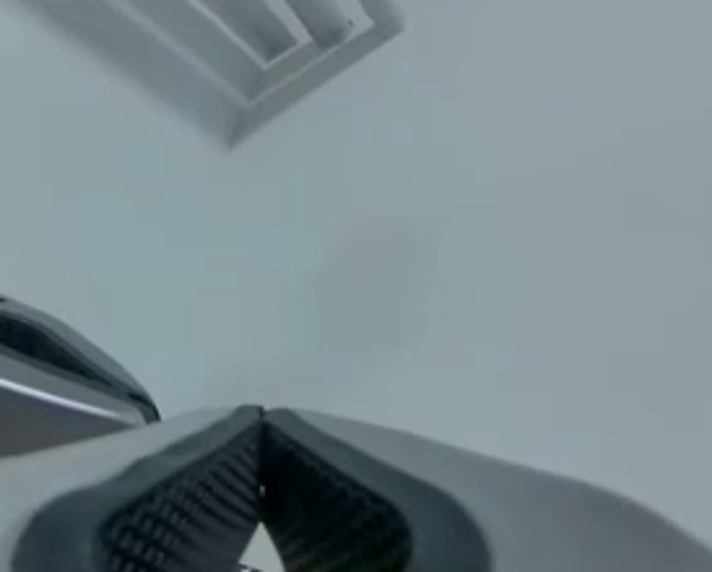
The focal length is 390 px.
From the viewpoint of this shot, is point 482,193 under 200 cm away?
yep
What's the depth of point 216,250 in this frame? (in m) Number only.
1.187
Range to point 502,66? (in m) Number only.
0.930
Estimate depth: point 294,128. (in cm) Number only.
118.4
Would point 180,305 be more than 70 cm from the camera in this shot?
yep
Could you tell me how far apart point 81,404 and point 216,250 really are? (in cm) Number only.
114.5
